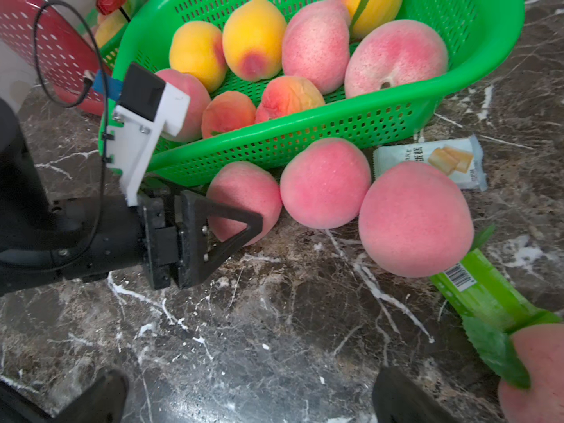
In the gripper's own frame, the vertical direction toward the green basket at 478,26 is up.
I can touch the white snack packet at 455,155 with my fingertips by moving 18.0 centimetres right, 4.1 centimetres up and 17.9 centimetres forward.
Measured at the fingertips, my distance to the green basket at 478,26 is 27.4 centimetres.
